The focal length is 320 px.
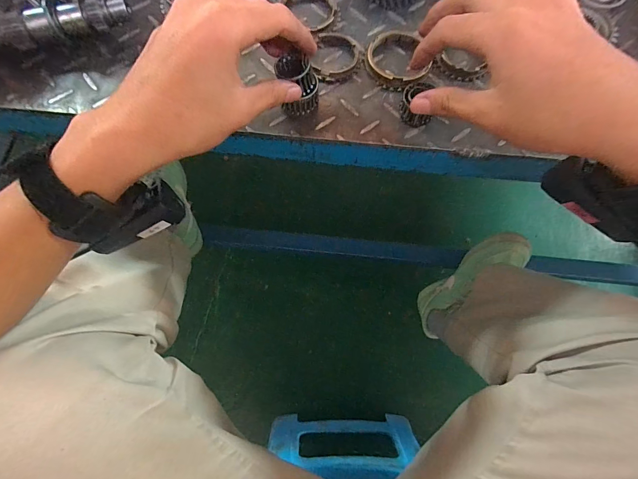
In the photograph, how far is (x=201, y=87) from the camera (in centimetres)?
19.0

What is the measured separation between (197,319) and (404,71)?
31.61 inches

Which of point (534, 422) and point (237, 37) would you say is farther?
point (534, 422)

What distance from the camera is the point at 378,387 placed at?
0.864 metres

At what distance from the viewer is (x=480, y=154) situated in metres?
0.277

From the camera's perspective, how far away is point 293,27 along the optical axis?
220mm

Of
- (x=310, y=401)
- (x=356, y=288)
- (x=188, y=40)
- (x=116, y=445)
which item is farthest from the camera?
(x=356, y=288)

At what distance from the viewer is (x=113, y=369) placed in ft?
0.797

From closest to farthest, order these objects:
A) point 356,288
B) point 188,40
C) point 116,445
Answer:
point 188,40 → point 116,445 → point 356,288

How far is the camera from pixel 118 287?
30.6 centimetres

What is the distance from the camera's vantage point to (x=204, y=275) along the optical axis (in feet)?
2.961

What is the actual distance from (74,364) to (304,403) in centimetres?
73.5

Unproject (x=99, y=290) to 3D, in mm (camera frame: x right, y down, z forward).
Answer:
(-196, 45, 286)

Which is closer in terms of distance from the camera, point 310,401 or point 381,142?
point 381,142

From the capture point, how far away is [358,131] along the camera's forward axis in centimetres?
28.4

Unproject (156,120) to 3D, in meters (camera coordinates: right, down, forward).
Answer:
(-0.094, -0.069, 0.186)

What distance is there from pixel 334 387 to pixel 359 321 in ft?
0.629

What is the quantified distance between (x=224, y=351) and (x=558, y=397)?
78.3 cm

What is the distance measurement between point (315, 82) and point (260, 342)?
0.775 metres

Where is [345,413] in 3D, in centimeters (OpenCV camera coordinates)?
(7.1, 46.0, 84.5)

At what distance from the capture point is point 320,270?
0.970 meters

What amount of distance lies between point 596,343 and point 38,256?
421 mm

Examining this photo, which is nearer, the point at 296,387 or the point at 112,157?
the point at 112,157
